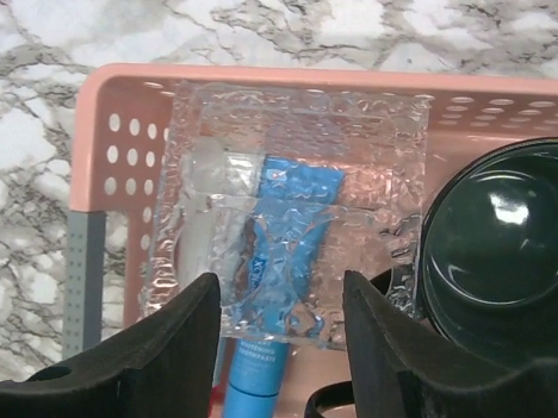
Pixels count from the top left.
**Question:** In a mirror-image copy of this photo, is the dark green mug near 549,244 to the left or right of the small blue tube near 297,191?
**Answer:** Left.

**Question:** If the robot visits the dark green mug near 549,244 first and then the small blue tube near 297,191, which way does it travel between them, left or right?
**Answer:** Left.

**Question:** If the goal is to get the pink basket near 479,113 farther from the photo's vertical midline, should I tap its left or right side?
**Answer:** Left.

